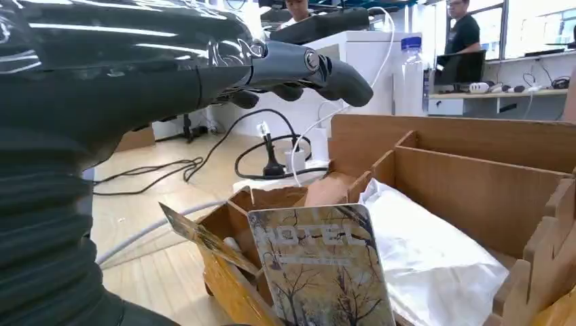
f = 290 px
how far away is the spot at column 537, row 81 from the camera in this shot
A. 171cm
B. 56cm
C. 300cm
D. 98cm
A.
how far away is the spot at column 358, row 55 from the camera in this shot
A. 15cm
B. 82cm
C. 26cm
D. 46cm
D.
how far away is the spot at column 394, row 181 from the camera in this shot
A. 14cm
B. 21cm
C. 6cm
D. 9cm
B.
